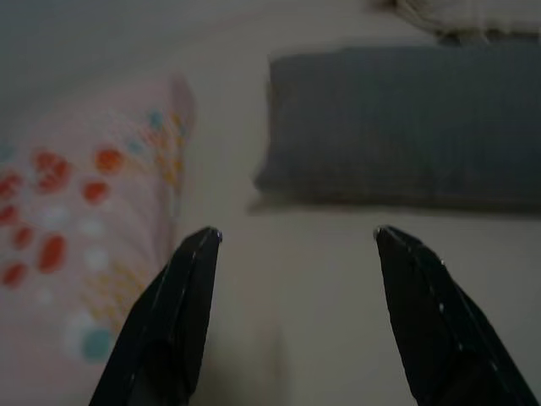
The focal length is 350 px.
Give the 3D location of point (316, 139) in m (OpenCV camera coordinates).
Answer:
(0.045, -0.066, 0.360)

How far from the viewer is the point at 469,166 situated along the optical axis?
35.3 cm

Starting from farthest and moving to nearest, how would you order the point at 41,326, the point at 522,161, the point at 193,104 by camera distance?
the point at 193,104 → the point at 522,161 → the point at 41,326

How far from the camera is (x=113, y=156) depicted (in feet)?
1.303

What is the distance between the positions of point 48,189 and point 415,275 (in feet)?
1.293

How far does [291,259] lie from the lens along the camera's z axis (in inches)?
15.91

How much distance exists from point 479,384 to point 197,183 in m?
0.464

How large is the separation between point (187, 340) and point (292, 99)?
14.87 inches

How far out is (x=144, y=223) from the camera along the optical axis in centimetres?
36.5

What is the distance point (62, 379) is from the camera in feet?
0.875

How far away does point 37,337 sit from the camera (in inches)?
11.03

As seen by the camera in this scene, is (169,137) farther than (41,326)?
Yes

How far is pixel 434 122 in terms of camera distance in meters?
0.362

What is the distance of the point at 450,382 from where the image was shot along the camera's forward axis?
7.1 centimetres

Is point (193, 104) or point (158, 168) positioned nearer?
point (158, 168)

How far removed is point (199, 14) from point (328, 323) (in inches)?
29.61

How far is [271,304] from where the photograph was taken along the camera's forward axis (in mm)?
375

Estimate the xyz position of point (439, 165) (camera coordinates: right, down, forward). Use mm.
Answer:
(170, -39, 354)

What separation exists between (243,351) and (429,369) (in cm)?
30.6

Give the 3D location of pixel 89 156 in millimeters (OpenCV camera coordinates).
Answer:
(-211, -54, 393)

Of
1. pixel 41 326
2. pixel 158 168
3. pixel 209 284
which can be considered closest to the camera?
pixel 209 284

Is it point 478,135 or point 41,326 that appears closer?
point 41,326

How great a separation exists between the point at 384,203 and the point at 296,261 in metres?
0.136
